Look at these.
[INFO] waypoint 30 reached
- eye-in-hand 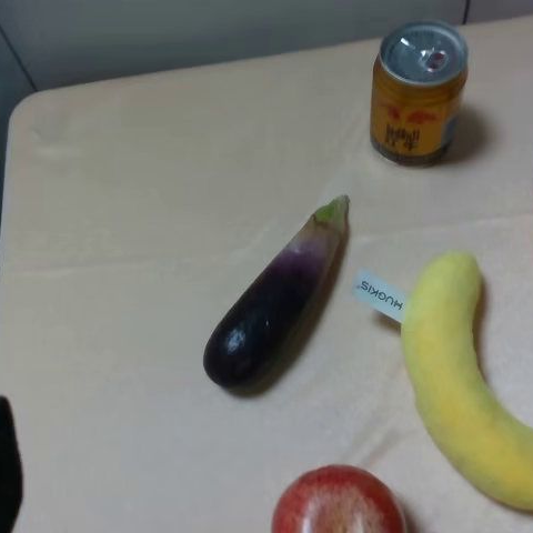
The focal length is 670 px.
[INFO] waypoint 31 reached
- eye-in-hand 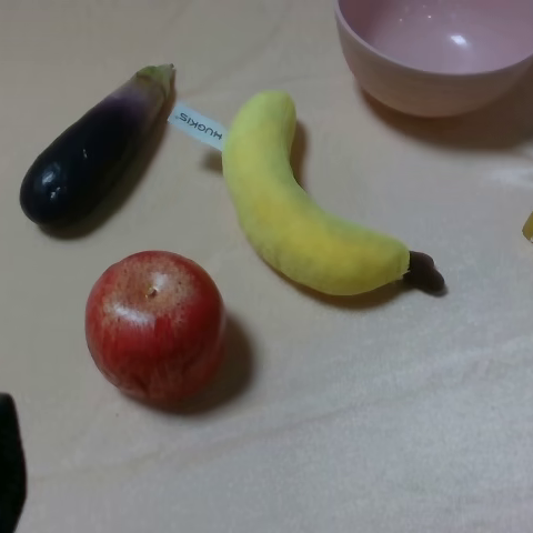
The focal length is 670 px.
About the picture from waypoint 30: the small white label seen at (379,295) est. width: 0.018 meters.
